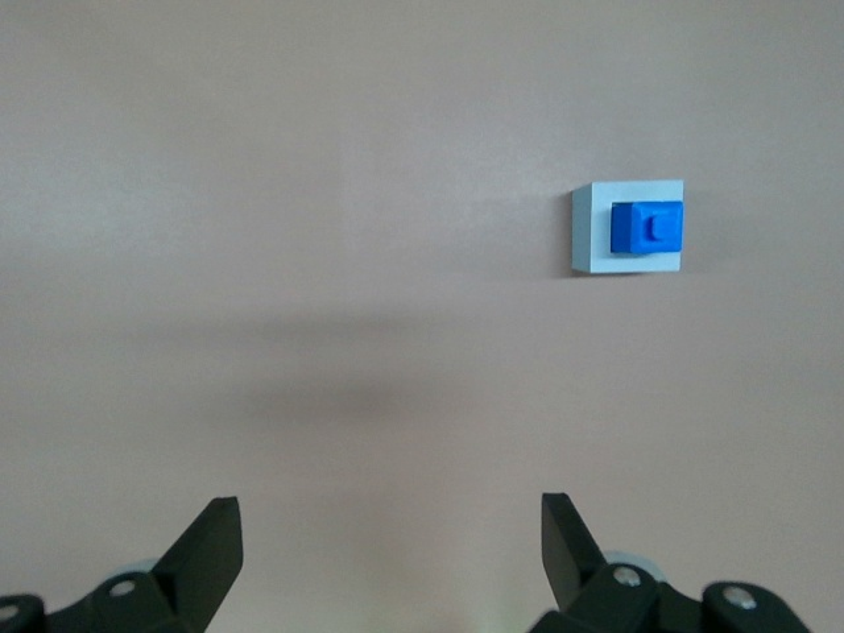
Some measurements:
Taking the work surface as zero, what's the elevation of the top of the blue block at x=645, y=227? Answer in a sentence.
The top of the blue block at x=645, y=227 is 5.7 in above the work surface.
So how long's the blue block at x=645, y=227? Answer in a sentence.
Based on the photo, the length of the blue block at x=645, y=227 is estimated at 2.7 in.
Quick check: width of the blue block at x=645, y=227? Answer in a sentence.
The real-world width of the blue block at x=645, y=227 is close to 1.8 in.
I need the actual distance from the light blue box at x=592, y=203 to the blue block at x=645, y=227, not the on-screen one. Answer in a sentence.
The Euclidean distance from the light blue box at x=592, y=203 to the blue block at x=645, y=227 measures 2.8 in.
